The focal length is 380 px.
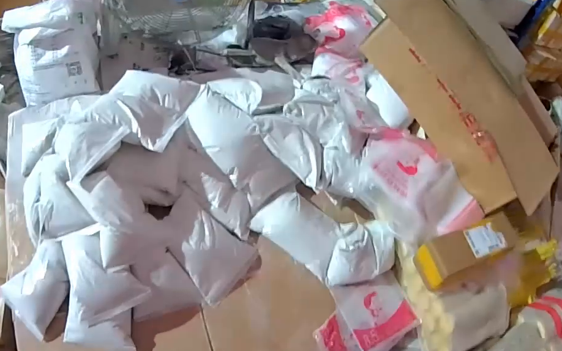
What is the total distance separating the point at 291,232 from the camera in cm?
92.2

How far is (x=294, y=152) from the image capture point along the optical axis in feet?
3.04

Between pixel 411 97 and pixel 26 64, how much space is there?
1.14m

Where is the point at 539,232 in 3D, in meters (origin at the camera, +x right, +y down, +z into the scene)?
(0.969, 0.181, 1.148)

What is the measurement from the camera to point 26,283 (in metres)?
0.68

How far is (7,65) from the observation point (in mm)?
1319

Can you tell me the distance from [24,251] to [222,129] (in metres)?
0.58

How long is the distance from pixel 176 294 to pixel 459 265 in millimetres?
653

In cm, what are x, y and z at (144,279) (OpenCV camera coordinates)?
(-29.0, 22.1, 74.7)

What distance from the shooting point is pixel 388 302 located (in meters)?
0.93

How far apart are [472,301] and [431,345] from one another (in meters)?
0.16

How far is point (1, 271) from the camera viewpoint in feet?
2.73

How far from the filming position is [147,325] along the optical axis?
74.0cm

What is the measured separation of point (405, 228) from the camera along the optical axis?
88.1cm

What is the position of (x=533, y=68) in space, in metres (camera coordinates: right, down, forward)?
(1.308, -0.574, 1.564)

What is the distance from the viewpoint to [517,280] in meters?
1.03

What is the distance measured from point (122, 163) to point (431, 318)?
2.801ft
